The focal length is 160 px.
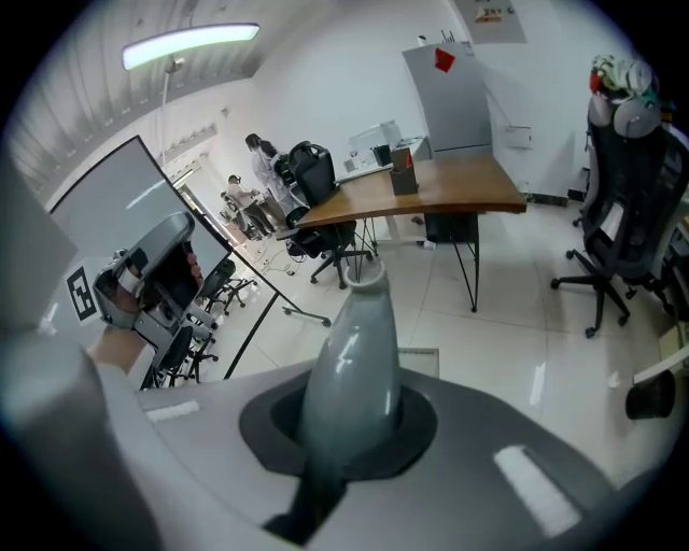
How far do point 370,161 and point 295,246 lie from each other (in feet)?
3.082

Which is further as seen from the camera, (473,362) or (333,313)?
(333,313)

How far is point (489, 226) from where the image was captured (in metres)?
1.200

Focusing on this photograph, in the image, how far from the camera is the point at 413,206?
0.503m

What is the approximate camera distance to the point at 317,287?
162.3cm

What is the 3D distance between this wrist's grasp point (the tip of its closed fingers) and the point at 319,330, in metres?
1.241

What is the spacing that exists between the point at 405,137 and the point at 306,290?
6.745ft

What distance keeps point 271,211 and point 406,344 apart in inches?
132.60

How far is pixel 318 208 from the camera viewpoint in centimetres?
92.3

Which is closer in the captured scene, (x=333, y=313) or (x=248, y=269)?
(x=333, y=313)

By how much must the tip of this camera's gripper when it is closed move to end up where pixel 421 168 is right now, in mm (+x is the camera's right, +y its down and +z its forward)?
(406, -625, 623)

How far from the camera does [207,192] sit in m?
3.445

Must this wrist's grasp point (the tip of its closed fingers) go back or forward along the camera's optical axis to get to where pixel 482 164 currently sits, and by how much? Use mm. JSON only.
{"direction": "forward", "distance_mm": 422}

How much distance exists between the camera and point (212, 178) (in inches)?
130.54

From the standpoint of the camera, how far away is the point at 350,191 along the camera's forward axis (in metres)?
0.898

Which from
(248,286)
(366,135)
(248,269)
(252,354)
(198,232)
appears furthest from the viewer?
(248,269)

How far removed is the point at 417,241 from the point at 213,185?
528.1cm

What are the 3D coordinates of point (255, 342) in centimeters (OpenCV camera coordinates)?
(-92.1, 68.2, 145.9)

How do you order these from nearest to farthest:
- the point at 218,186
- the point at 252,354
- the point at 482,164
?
the point at 482,164, the point at 252,354, the point at 218,186

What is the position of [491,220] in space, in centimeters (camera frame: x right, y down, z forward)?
(141.3, -54.4, 122.9)

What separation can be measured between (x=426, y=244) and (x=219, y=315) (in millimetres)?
2977

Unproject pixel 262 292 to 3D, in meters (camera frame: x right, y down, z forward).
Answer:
(-1.128, 0.221, 2.028)

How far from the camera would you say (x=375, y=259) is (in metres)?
1.543

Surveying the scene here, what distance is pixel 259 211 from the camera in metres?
3.115

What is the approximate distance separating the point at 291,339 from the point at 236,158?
12.853 ft

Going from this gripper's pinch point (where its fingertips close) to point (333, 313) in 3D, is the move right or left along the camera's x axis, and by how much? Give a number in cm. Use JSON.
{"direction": "left", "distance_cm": 10.3}

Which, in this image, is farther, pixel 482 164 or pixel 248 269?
pixel 248 269
